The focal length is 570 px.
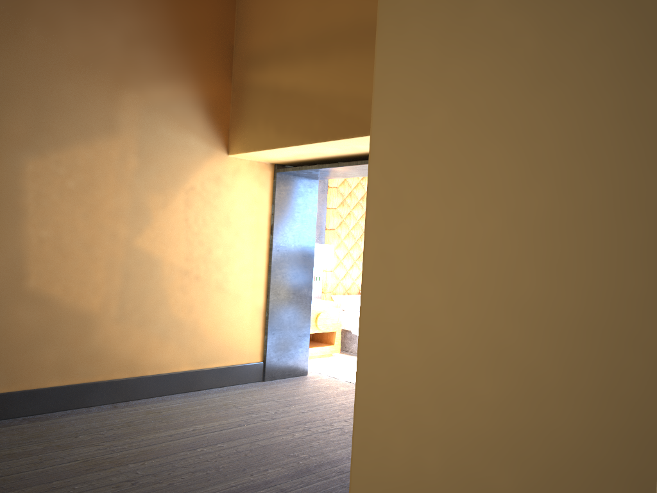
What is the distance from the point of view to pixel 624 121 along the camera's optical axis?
1.87 feet

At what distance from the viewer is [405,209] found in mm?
768

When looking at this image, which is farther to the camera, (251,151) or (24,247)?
(251,151)

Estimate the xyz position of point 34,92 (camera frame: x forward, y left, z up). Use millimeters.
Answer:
(4174, 2154, 1215)

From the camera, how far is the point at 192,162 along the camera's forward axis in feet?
16.7

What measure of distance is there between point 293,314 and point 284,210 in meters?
1.09

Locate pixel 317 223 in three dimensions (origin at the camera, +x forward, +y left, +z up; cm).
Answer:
(775, 15, 47)

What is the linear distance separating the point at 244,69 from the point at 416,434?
195 inches

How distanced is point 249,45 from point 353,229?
140 inches

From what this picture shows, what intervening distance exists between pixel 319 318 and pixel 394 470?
619cm

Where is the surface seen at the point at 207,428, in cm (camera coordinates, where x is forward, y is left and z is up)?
(421, 90, -126)

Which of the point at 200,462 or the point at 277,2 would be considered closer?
the point at 200,462

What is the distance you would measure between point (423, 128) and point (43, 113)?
423 centimetres

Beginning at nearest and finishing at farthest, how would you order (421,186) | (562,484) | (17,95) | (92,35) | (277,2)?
(562,484), (421,186), (17,95), (92,35), (277,2)

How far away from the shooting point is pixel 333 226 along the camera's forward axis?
7.92m

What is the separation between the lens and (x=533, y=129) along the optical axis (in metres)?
0.64

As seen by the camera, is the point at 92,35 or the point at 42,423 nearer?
the point at 42,423

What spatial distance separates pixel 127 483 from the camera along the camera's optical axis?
3.20 metres

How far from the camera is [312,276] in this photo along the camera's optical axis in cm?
612

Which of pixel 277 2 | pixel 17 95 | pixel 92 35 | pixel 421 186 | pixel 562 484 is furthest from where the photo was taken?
pixel 277 2

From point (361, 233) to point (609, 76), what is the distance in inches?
305

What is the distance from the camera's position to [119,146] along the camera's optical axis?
4633 mm

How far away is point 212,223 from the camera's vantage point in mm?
5272
